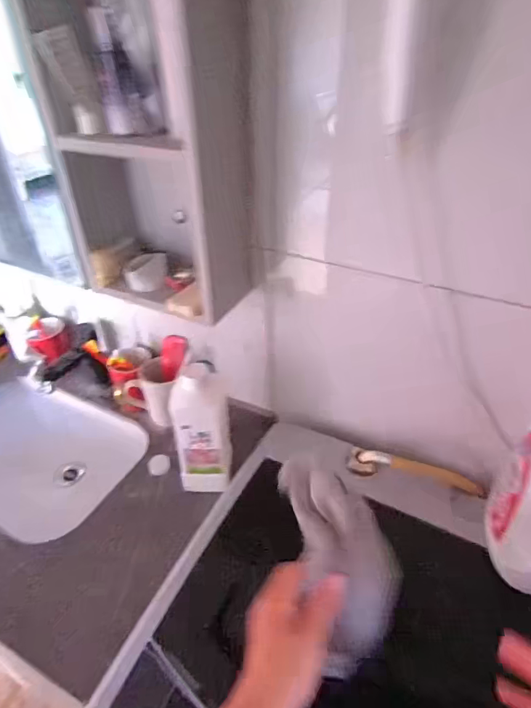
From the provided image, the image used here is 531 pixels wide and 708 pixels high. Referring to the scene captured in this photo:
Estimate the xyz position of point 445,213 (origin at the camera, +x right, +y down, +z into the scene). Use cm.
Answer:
(21.5, -16.9, 54.7)

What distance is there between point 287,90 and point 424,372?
0.406 meters

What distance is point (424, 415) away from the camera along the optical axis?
647 mm

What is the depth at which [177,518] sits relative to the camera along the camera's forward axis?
758 mm

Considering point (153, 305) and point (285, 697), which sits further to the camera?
point (153, 305)

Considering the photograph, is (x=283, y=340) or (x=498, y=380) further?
(x=283, y=340)

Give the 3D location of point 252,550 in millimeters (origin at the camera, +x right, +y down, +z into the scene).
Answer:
(-19, 284, 660)

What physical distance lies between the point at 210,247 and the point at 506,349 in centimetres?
40.4

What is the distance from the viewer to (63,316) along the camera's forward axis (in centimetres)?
101.4

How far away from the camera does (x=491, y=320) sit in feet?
1.922

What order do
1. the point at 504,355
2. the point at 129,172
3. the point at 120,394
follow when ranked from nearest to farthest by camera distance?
the point at 504,355 < the point at 129,172 < the point at 120,394

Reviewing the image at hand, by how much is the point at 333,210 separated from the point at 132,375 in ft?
1.591

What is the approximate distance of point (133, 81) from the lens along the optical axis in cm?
54.6

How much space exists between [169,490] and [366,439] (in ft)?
1.135

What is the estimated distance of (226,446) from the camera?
759mm

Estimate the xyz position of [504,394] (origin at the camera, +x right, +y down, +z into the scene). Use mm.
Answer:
(319, 55, 610)

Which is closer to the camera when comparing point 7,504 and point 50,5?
point 50,5

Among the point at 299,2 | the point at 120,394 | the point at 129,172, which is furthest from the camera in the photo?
the point at 120,394

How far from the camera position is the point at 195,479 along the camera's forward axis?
748 mm

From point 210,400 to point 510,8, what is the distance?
1.862ft

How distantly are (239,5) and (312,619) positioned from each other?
0.627m

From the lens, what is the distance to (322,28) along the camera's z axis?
50.8cm

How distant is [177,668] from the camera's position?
0.539 m
